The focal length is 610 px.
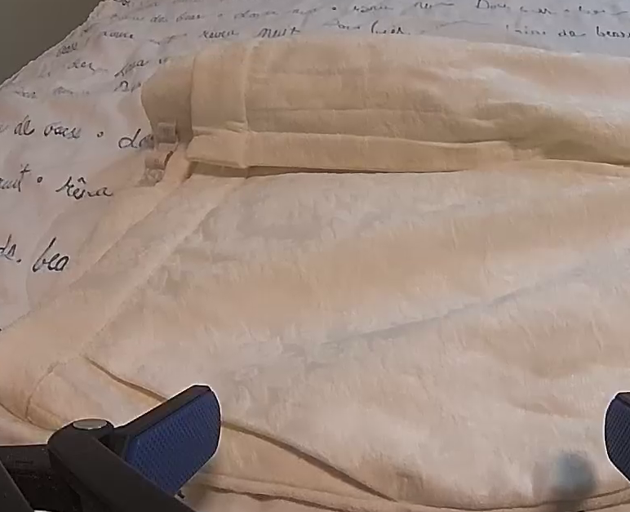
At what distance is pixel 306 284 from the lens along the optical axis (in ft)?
0.886

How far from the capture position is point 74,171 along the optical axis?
0.363m

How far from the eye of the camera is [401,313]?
249 mm

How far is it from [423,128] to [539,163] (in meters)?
0.066

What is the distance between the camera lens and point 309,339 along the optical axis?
0.800 ft

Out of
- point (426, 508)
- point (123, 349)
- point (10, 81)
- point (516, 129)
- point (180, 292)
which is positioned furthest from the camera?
point (10, 81)

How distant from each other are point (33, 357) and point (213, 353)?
7.1 centimetres

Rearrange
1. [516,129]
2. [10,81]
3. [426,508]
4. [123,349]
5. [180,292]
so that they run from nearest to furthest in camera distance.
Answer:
[426,508] → [123,349] → [180,292] → [516,129] → [10,81]

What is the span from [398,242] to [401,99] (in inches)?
3.39

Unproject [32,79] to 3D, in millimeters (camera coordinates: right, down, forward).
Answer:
(-282, -167, 532)

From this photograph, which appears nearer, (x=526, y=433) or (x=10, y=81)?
(x=526, y=433)

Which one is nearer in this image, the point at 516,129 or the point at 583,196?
the point at 583,196

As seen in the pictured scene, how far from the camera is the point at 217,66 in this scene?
0.321 m

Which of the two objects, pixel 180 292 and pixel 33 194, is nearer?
pixel 180 292

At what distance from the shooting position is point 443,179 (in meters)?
0.316

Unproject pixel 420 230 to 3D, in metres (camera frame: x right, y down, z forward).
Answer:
(0.050, -0.012, 0.286)

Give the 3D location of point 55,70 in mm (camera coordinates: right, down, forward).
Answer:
(-257, -175, 534)

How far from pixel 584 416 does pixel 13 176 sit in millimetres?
352

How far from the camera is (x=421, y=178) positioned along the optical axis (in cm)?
32.1

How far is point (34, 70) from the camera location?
567 millimetres

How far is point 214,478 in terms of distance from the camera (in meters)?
0.193

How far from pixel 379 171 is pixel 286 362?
142mm

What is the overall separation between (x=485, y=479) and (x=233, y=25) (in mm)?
512
